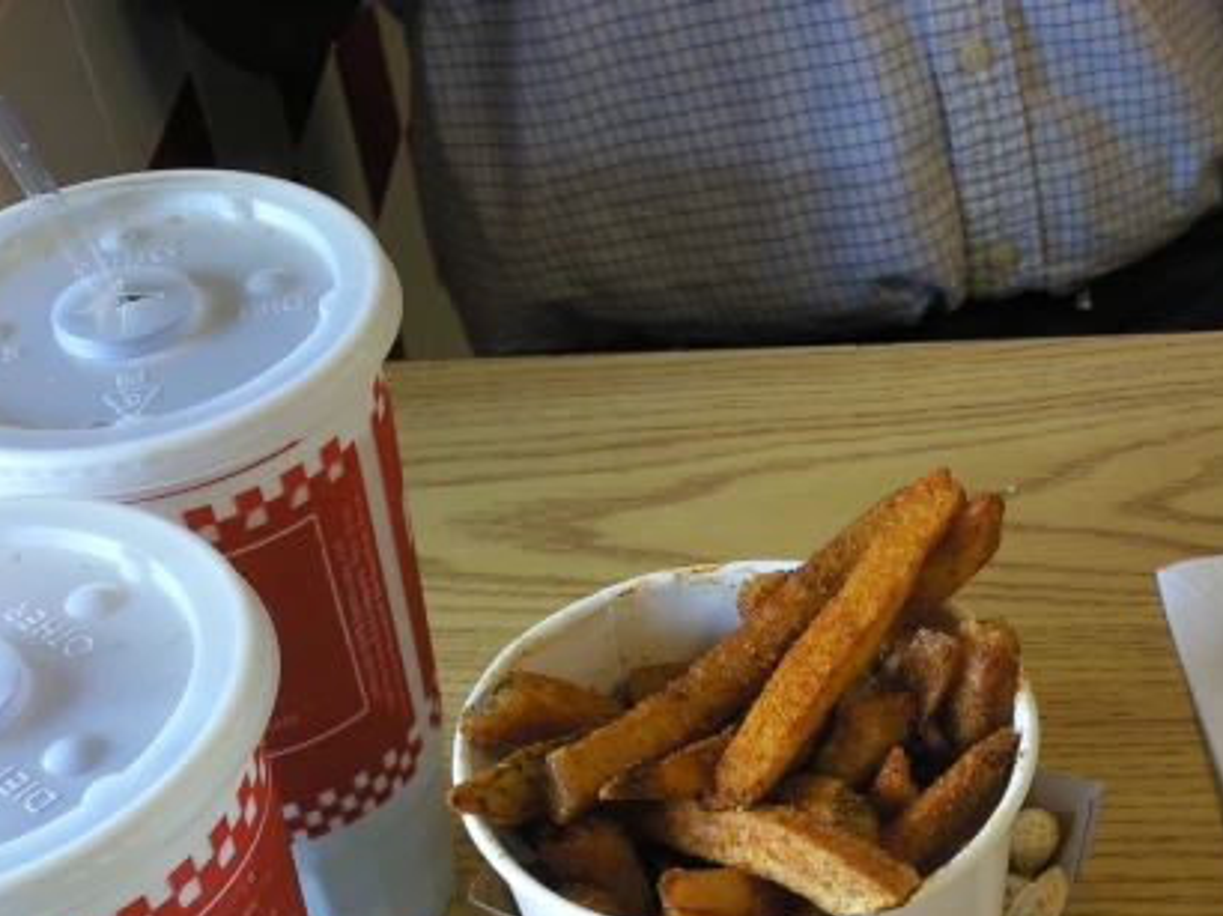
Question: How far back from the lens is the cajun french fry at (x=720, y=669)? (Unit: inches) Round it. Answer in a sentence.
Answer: The z-distance from the camera to the cajun french fry at (x=720, y=669) is 21 inches.

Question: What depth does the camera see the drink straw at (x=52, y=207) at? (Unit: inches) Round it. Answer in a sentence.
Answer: The range from the camera to the drink straw at (x=52, y=207) is 24 inches.

